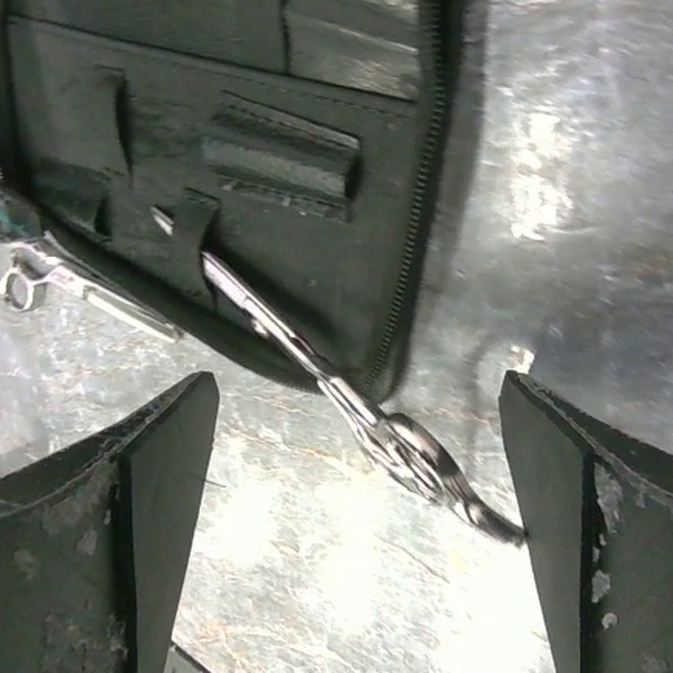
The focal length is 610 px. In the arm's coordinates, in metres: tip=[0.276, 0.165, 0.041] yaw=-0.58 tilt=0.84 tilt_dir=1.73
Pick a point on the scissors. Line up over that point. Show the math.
Scissors: pixel (392, 440)
Going straight down, the gripper lands at: (426, 350)
Gap right in the image ≈ -0.003 m
Gap up in the image ≈ -0.023 m
Image right, in the arm's axes = (cos(yaw), sin(yaw)) = (cos(-0.58), sin(-0.58)) = (0.836, -0.548)
Image up, in the arm's axes = (-sin(yaw), cos(yaw)) = (0.548, 0.836)
Move = gap right × image right + gap up × image up = -0.003 × (0.836, -0.548) + (-0.023) × (0.548, 0.836) = (-0.015, -0.018) m
Goal = tip + move = (0.276, 0.165) + (-0.015, -0.018) = (0.261, 0.147) m
Length of the move = √((-0.015)² + (-0.018)²) = 0.023 m
Already lined up (within 0.02 m)? 0.023 ≥ 0.02, so no
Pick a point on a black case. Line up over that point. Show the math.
Black case: pixel (248, 84)
Going straight down, the gripper lands at: (426, 350)
Gap right in the image ≈ -0.056 m
Gap up in the image ≈ 0.073 m
Image right, in the arm's axes = (cos(yaw), sin(yaw)) = (cos(-0.58), sin(-0.58)) = (0.836, -0.548)
Image up, in the arm's axes = (-sin(yaw), cos(yaw)) = (0.548, 0.836)
Move = gap right × image right + gap up × image up = -0.056 × (0.836, -0.548) + 0.073 × (0.548, 0.836) = (-0.007, 0.092) m
Goal = tip + move = (0.276, 0.165) + (-0.007, 0.092) = (0.269, 0.257) m
Length of the move = √((-0.007)² + 0.092²) = 0.092 m
Already lined up (within 0.02 m)? 0.092 ≥ 0.02, so no
